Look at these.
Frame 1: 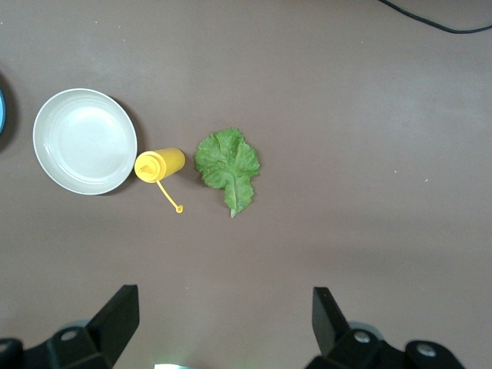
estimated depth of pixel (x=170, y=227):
60.8cm
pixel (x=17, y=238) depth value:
61.9cm
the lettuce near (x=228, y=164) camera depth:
56.6cm
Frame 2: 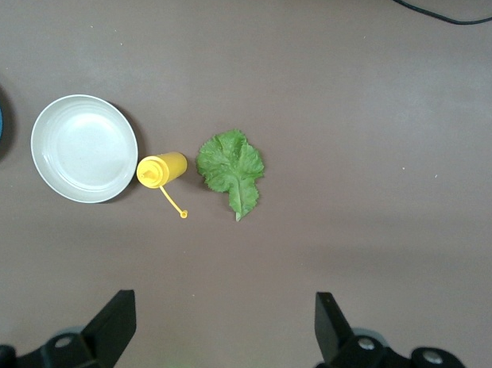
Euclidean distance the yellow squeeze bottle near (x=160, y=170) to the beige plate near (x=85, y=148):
23.8cm
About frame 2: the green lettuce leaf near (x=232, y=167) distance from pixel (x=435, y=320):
52.7cm
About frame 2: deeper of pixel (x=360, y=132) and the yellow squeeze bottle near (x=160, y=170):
pixel (x=360, y=132)
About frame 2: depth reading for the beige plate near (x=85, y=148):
58.2cm
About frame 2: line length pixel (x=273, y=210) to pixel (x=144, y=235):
26.2cm
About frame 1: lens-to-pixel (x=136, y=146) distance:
55.8cm
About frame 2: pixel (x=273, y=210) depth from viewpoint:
59.8cm
